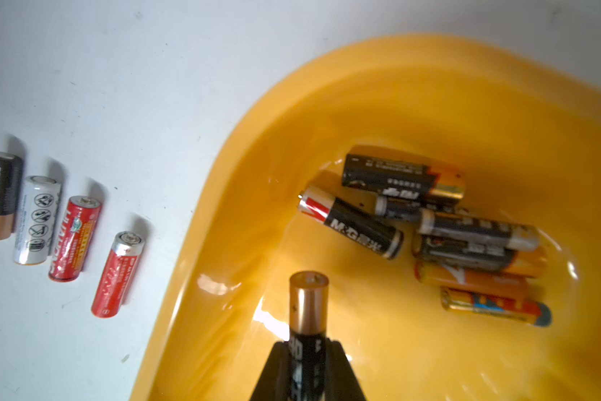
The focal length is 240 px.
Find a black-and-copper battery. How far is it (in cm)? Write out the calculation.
Position in the image: (308, 301)
Edges: (288, 343), (325, 344)
Apparent span = sqrt((325 - 288)^2 + (344 - 343)^2) = 37 px
Real span: about 1.3 cm
Distance = focal length * real span / apparent span = 240 * 1.3 / 37 = 8.4 cm
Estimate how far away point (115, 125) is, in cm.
12.6
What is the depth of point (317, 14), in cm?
10.6
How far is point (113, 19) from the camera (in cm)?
11.8
